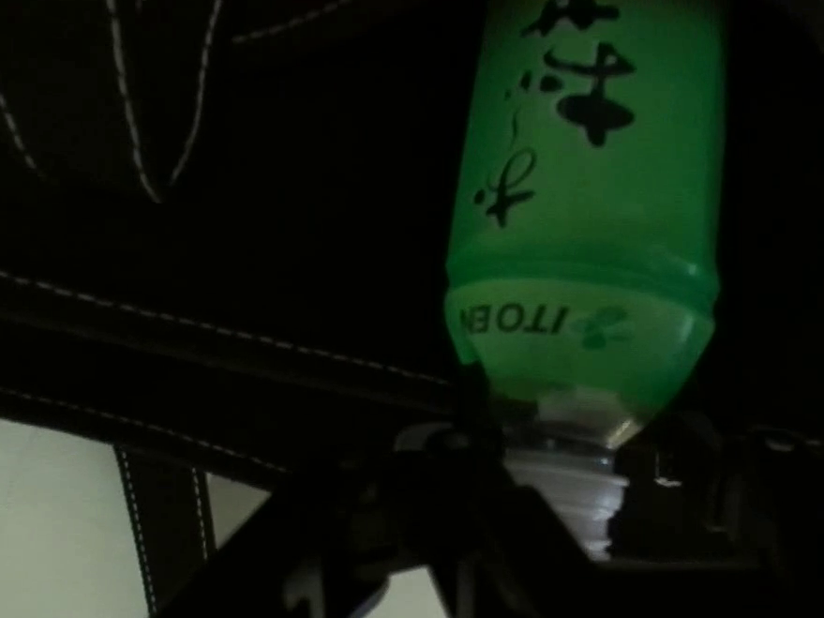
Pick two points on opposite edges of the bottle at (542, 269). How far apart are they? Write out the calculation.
Actual span ≈ 6.0 cm
Opposite edges: (448, 266), (716, 276)
Apparent span = √((716 − 448)² + (276 − 266)²) = 268 px
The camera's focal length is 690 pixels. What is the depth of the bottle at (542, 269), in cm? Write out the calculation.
Depth = focal length × actual span ÷ apparent span = 690 × 6.0 ÷ 268 = 15.4 cm
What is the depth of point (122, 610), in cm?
30.7
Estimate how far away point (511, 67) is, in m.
0.167
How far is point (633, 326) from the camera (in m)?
0.142
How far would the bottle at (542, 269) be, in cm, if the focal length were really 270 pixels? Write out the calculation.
Depth = focal length × actual span ÷ apparent span = 270 × 6.0 ÷ 268 = 6.0 cm
